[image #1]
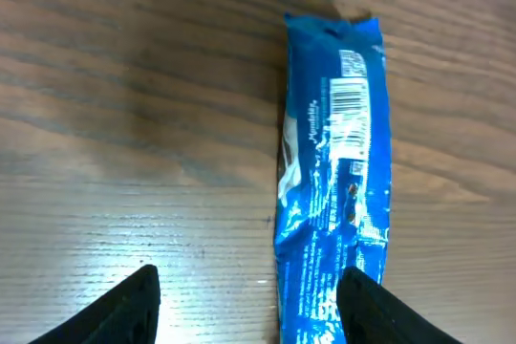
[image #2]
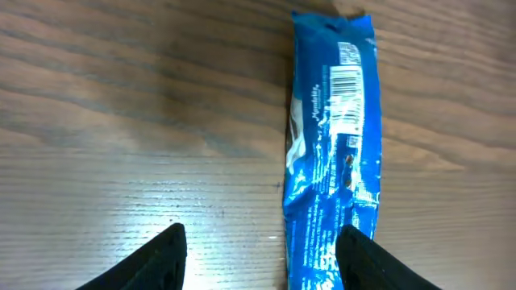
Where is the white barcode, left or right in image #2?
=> right
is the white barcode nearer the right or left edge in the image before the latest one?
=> right
